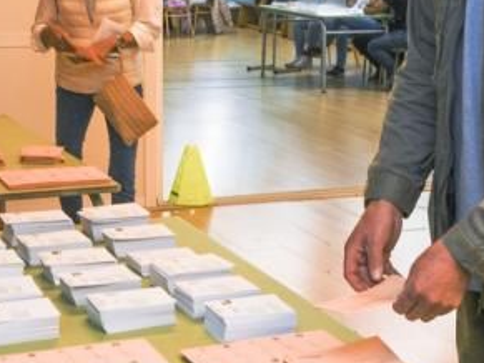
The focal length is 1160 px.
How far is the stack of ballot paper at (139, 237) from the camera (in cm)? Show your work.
Opposite edges: (105, 245), (173, 231)
Physical size ≈ 15.8 cm
Size in pixels = √((173 − 105)² + (245 − 231)²) = 69 px
Depth = focal length × physical size / size in pixels = 1160 × 15.8 / 69 = 265.6 cm
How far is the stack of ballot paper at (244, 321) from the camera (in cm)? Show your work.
Opposite edges: (203, 323), (295, 311)
Physical size ≈ 16.9 cm
Size in pixels = √((295 − 203)² + (323 − 311)²) = 93 px
Depth = focal length × physical size / size in pixels = 1160 × 16.9 / 93 = 210.8 cm
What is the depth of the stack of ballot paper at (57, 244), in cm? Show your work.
Opposite edges: (19, 254), (81, 232)
Physical size ≈ 14.9 cm
Size in pixels = √((81 − 19)² + (254 − 232)²) = 66 px
Depth = focal length × physical size / size in pixels = 1160 × 14.9 / 66 = 261.9 cm
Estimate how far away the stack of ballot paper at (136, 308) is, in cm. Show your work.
Opposite edges: (87, 316), (175, 305)
Physical size ≈ 16.5 cm
Size in pixels = √((175 − 87)² + (316 − 305)²) = 89 px
Depth = focal length × physical size / size in pixels = 1160 × 16.5 / 89 = 215.1 cm
